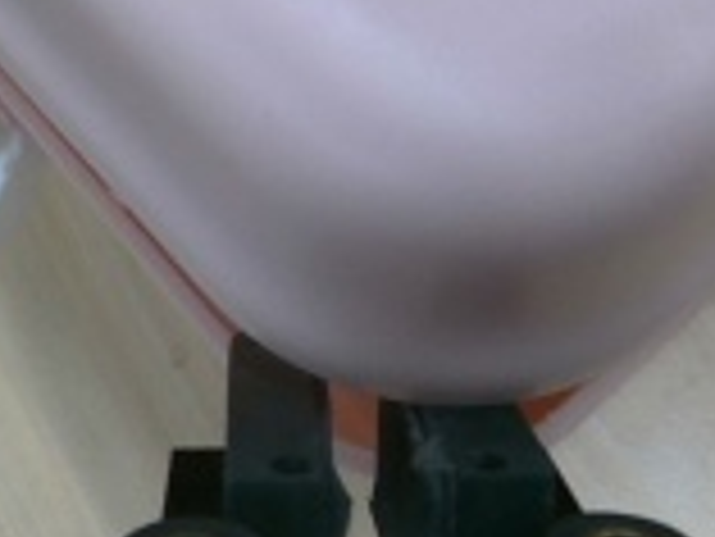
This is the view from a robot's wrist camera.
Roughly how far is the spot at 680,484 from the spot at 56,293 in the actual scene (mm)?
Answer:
167 millimeters
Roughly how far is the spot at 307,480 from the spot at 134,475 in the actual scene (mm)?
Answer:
183 millimeters
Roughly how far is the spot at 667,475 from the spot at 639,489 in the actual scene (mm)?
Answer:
7 millimeters
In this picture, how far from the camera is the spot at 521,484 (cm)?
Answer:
8.0 centimeters
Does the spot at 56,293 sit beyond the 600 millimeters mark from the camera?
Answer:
no
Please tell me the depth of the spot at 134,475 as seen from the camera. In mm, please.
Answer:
252 millimeters
